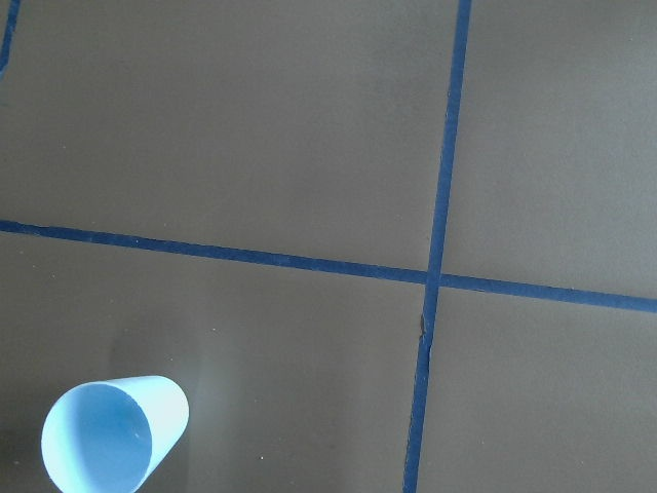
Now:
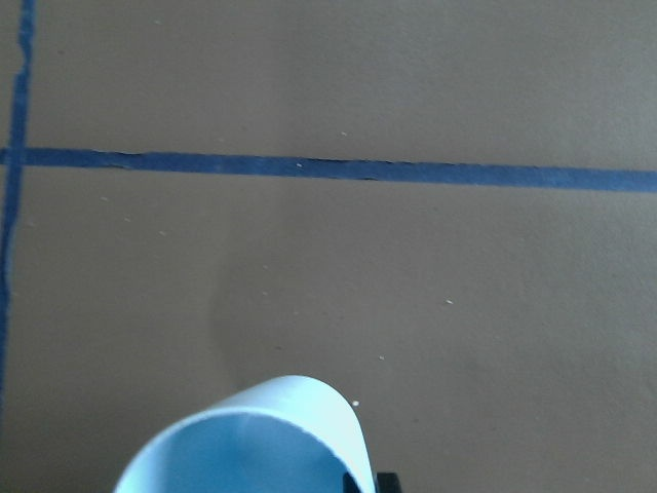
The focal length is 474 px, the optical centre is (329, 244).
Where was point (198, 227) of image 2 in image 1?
[75, 274]
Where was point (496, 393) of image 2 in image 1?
[235, 385]
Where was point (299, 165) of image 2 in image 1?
[136, 241]
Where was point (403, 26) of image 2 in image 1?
[204, 163]
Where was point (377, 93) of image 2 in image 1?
[185, 202]
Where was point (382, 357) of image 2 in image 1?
[173, 359]
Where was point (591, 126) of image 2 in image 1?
[303, 231]
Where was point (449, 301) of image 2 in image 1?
[214, 328]
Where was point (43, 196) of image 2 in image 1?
out of view
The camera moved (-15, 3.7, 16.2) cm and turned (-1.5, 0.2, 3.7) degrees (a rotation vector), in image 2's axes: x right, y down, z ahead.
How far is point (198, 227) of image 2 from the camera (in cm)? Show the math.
In image 1: (75, 274)
Lens distortion: small
Without the rotation = (75, 274) rotated by (1.5, -0.2, -3.7) degrees = (75, 278)
Shift in x = 75 - 198 = -123 px
Pixels from centre = 75 - 329 = -254 px
Depth = (focal length * move right - pixels from centre * move ahead) / shift = (474 * (-15) - (-254) * 16.2) / (-123) = (-7110 - (-4114.8)) / (-123) = -2995.2 / (-123) = 24.4 cm
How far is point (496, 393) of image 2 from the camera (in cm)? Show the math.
In image 1: (235, 385)
Lens distortion: small
Without the rotation = (235, 385) rotated by (1.5, -0.2, -3.7) degrees = (243, 377)
Shift in x = 243 - 496 = -253 px
Pixels from centre = 243 - 329 = -86 px
Depth = (focal length * move right - pixels from centre * move ahead) / shift = (474 * (-15) - (-86) * 16.2) / (-253) = (-7110 - (-1393.2)) / (-253) = -5716.8 / (-253) = 22.6 cm
